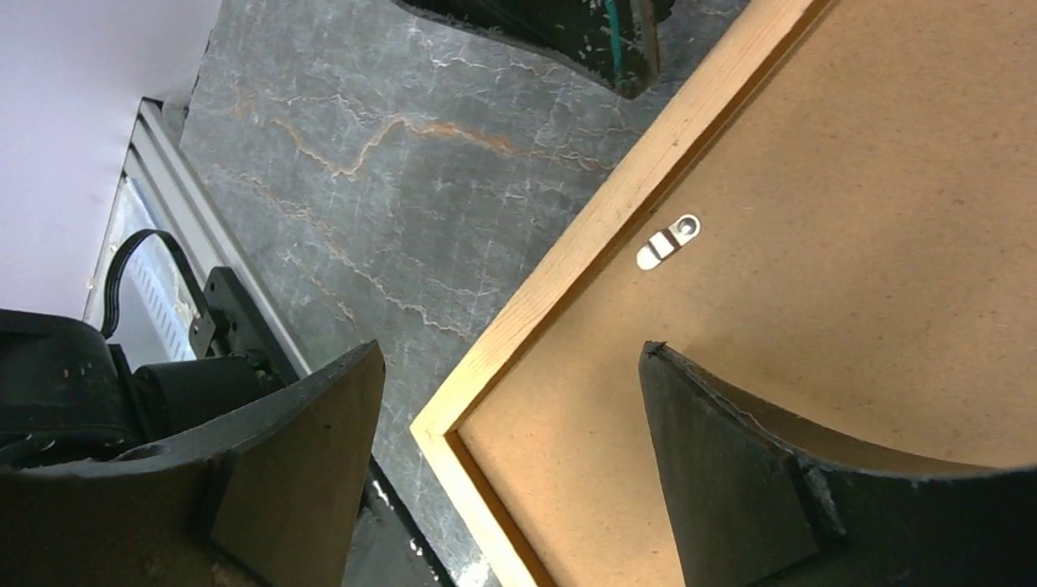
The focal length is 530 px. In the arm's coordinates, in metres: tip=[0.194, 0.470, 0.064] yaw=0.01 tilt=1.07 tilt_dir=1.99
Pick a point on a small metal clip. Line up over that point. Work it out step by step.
Small metal clip: at (664, 243)
Going straight down, the gripper lands at: (584, 347)
Gap right in the picture ~ 0.030 m
Gap up in the picture ~ 0.034 m
Picture right, in the arm's axes = (cos(yaw), sin(yaw)) = (cos(0.01), sin(0.01)) = (1.000, 0.010)
Picture up, in the arm's axes = (-sin(yaw), cos(yaw)) = (-0.010, 1.000)
Move = gap right * picture right + gap up * picture up = 0.030 * (1.000, 0.010) + 0.034 * (-0.010, 1.000) = (0.030, 0.034) m
Goal = tip + move = (0.194, 0.470) + (0.030, 0.034) = (0.224, 0.504) m
Distance to move = sqrt(0.030**2 + 0.034**2) = 0.045 m
Lined up before moving (within 0.02 m)? 0.045 >= 0.02, so no
